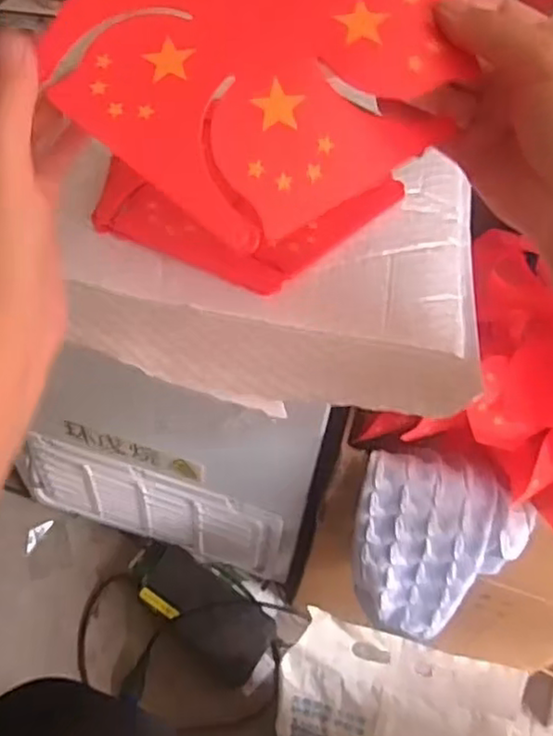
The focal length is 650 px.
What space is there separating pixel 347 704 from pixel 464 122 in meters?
0.555

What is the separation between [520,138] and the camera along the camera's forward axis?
0.252 meters

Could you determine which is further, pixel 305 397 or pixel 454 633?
pixel 454 633

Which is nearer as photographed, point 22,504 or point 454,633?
point 454,633

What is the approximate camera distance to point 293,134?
0.848 ft

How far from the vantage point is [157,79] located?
10.11 inches

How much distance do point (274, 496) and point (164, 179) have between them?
49.5 centimetres

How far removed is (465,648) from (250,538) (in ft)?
0.908

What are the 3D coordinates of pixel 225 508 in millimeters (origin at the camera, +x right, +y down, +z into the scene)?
(-58, 152, 749)

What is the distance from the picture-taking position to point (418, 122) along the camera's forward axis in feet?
0.923

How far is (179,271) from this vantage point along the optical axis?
37.5cm

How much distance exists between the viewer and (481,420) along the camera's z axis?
477mm

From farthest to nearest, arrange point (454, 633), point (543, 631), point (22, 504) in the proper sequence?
point (22, 504) > point (454, 633) > point (543, 631)

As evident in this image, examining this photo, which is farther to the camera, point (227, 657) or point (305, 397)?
point (227, 657)

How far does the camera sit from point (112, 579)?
2.988ft

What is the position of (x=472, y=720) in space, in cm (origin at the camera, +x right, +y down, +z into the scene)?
(16.9, 30.3, 62.5)

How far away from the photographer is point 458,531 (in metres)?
0.544

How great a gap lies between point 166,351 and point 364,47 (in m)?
0.175

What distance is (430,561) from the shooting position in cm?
57.5

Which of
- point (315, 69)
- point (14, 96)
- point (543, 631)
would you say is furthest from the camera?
point (543, 631)

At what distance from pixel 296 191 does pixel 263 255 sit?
0.115 metres

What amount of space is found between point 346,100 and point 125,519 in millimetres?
710

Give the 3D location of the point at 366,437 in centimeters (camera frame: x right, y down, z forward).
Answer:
(7.4, 5.5, 56.0)
